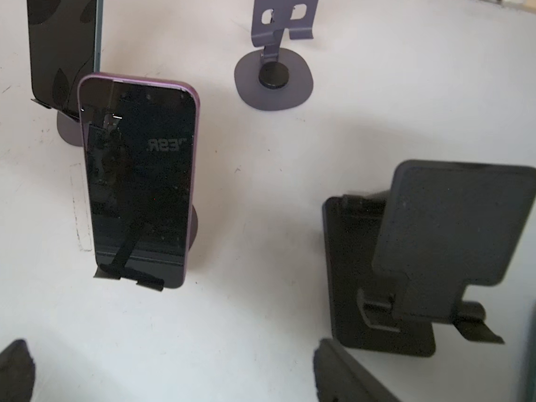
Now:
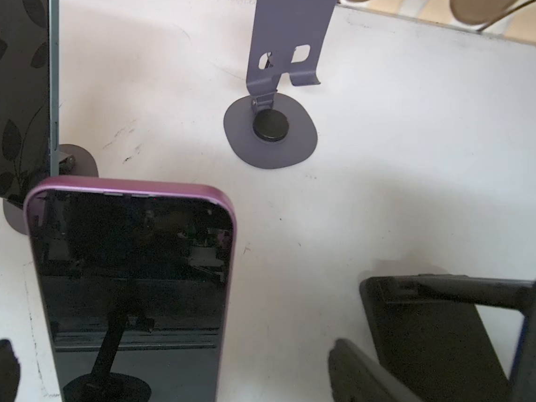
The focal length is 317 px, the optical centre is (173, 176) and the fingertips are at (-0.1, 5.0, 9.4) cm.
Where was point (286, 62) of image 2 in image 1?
[286, 18]
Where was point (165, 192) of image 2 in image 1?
[160, 83]
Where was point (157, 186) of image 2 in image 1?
[152, 82]
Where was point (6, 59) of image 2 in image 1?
[59, 12]
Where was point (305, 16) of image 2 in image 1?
out of view
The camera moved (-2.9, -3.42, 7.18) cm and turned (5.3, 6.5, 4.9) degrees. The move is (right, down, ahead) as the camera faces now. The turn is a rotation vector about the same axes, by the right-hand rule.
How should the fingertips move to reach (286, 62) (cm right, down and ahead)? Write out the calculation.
In image 1: (286, 18)
Lens distortion: small
Corrected for the turn = (286, 18) rotated by (-5.3, -6.5, -4.9) degrees = (232, 50)
Parallax in x = 232 - 286 = -54 px
Pixels from centre = 232 - 173 = 59 px
Depth = (focal length · move right - pixels from centre · move ahead) / parallax = (317 · (-2.9) - 59 · 7.18) / (-54) = (-919.3 - 423.62) / (-54) = -1342.92 / (-54) = 24.9 cm
Right of the camera ≈ 8.8 cm
Down from the camera ≈ -8.4 cm
Offset = (right, down, depth) - fingertips = (8.8, -8.4, 24.9) - (-0.1, 5.0, 9.4) = (8.9, -13.4, 15.5) cm
If I closed now, would that point be between the fingertips? no
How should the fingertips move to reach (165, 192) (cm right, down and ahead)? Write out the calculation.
In image 1: (160, 83)
Lens distortion: small, but non-square pixels can throw off triangulation
Depth by eye ≈ 10.0 cm
Right of the camera = (x - centre x) · depth / focal length = (165 - 173) · 10.0 / 317 = -0.3 cm
Down from the camera = (y - centre y) · depth / focal length = (192 - 176) · 10.0 / 317 = 0.5 cm
Offset = (right, down, depth) - fingertips = (-0.3, 0.5, 10.0) - (-0.1, 5.0, 9.4) = (-0.2, -4.5, 0.6) cm
If I closed now, would that point be between the fingertips? no
